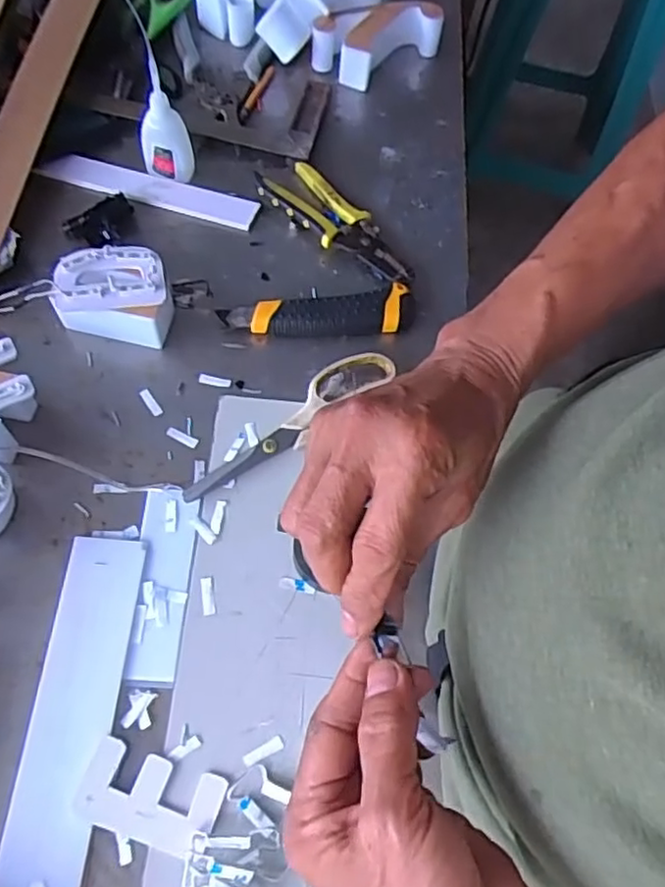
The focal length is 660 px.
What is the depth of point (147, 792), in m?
0.397
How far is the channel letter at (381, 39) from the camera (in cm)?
68.8
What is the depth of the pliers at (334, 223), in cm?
59.6
